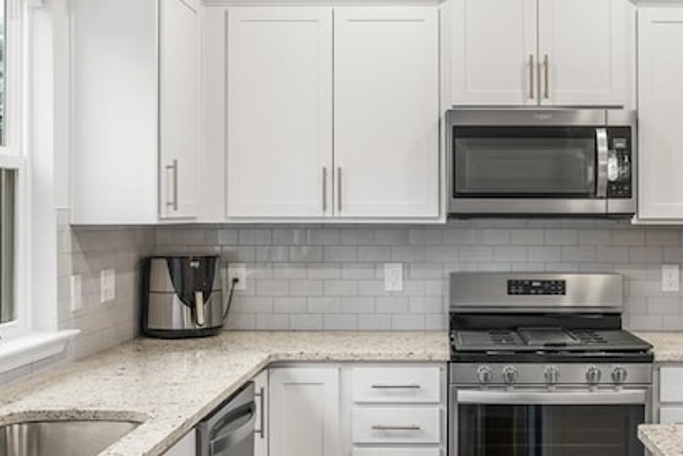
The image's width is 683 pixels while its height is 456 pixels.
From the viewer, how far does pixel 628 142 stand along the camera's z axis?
355 centimetres

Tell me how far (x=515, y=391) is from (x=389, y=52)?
4.59 feet

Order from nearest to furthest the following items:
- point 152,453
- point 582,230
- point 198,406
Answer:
point 152,453 → point 198,406 → point 582,230

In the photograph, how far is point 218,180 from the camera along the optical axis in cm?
364

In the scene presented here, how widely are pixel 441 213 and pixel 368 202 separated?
0.30m

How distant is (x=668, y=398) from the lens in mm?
3386

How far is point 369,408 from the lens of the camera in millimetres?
3360

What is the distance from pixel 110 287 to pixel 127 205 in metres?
0.48

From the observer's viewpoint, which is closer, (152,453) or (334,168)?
(152,453)

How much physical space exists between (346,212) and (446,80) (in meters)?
0.65

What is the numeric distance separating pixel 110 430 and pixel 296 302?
1791 mm

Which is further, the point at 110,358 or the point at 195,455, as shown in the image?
the point at 110,358

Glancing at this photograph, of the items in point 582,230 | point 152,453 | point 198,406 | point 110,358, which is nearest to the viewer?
point 152,453

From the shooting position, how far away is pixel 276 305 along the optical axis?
13.0 feet

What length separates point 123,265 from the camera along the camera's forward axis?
3584 mm

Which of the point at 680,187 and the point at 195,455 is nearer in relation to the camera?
the point at 195,455

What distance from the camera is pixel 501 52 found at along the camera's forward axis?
11.9 feet

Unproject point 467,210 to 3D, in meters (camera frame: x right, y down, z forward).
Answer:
(0.49, -0.07, 3.56)

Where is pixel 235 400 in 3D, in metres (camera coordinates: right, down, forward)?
(-0.32, 0.52, 2.75)

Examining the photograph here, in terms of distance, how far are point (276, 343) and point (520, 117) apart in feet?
4.24

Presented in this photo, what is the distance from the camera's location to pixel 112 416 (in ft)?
7.34

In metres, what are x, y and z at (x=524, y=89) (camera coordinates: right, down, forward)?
(0.72, -0.55, 3.61)

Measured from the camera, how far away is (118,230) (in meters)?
3.52
